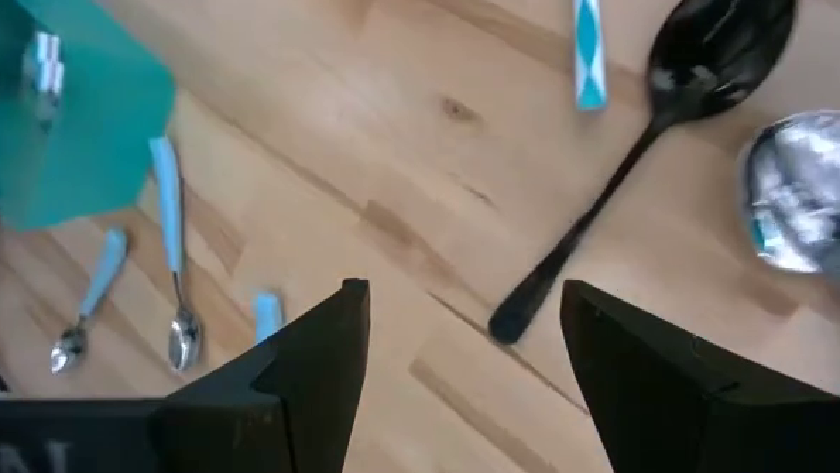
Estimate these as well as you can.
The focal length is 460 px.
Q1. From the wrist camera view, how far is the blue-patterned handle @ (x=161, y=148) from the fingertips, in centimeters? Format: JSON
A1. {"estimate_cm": 27.4}

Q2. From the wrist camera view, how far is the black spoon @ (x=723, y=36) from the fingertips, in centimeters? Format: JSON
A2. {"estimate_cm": 13.3}

